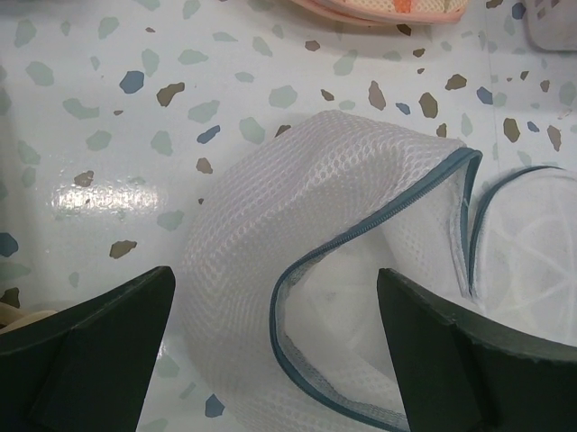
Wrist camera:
- sideways offset the white basket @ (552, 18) vs gripper
Roughly is fine.
- Right: 191 mm.
- By how much should the gripper move forward to bring its tips level with the white basket? Roughly is fine.
- 187 mm.
